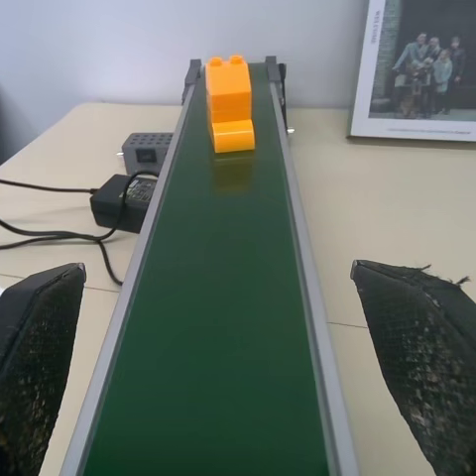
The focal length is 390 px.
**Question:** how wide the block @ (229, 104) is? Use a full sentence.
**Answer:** Side to side, the width of the block @ (229, 104) is about 3.4 centimetres.

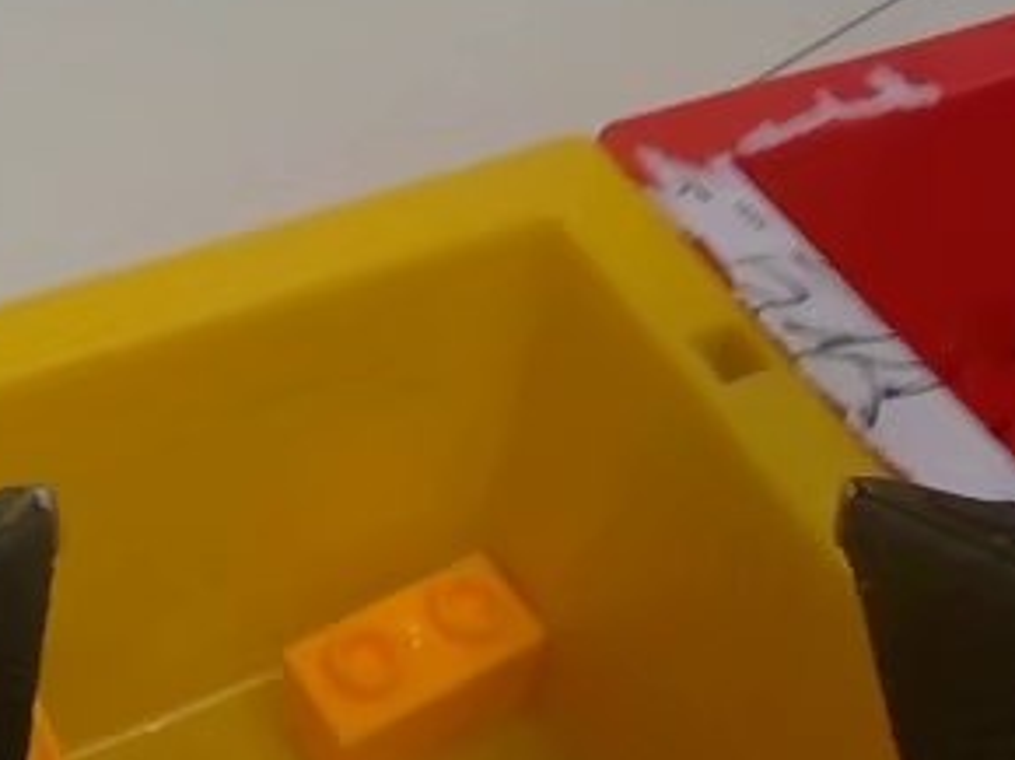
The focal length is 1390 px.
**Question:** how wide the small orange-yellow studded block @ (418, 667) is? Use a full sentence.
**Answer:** Side to side, the width of the small orange-yellow studded block @ (418, 667) is about 2.0 centimetres.

